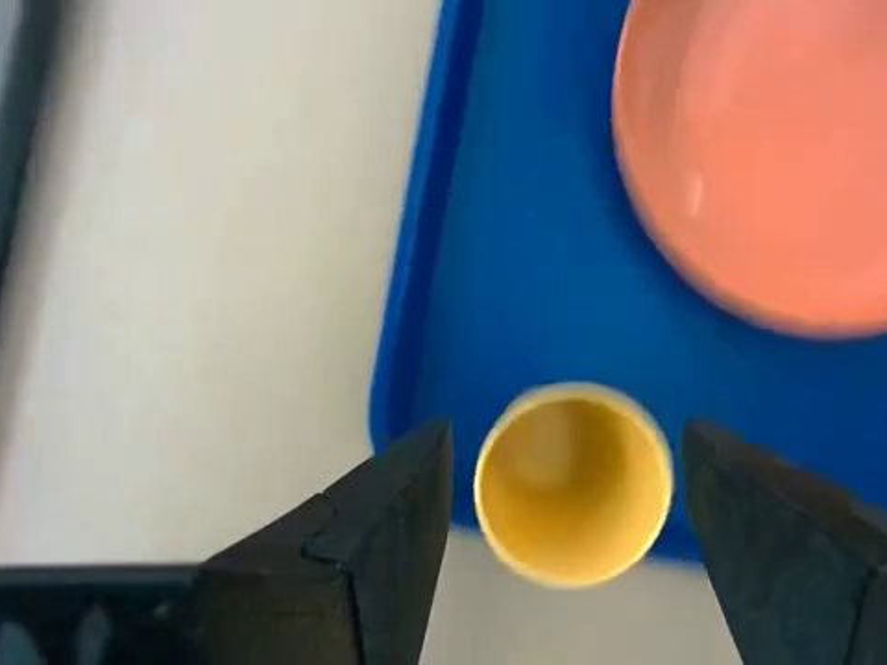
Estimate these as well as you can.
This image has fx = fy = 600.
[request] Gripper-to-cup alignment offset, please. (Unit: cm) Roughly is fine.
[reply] 2 cm right, then 12 cm down
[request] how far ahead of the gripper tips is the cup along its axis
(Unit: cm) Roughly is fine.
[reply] about 20 cm
